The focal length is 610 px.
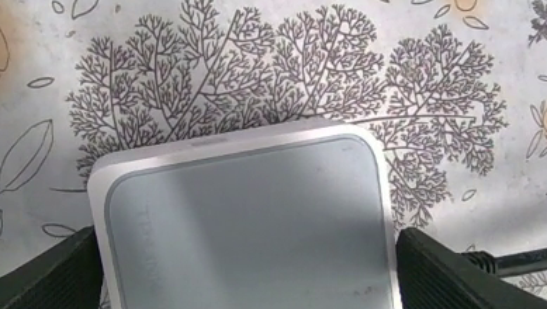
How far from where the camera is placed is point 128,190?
0.434 feet

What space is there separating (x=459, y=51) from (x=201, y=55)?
0.265 feet

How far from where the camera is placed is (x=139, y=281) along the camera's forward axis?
13.5 cm

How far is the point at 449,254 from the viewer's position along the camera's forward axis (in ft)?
0.410

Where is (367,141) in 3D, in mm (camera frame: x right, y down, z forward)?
(23, -3, 146)

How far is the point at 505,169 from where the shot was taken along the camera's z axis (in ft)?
0.648

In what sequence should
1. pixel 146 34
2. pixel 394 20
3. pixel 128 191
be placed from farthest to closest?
pixel 394 20 → pixel 146 34 → pixel 128 191

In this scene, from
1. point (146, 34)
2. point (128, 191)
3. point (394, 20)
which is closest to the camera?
point (128, 191)

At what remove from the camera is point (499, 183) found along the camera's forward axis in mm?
197

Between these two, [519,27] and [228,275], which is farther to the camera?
[519,27]

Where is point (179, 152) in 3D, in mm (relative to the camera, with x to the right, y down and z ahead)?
(-21, 0, 136)

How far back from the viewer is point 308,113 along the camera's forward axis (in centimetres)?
17.2

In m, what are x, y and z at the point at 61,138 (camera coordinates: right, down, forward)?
(-0.053, -0.004, 0.150)

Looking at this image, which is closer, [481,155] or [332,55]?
[332,55]

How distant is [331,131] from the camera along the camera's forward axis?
0.469 feet

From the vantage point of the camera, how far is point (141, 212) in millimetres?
133

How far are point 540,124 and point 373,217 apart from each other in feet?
0.284

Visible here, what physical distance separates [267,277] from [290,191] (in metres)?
0.021

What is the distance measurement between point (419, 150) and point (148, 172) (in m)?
0.090

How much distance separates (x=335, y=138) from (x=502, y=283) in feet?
0.172

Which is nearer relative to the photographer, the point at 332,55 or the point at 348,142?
the point at 348,142

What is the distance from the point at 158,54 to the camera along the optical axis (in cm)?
15.6

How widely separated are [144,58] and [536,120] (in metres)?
0.128
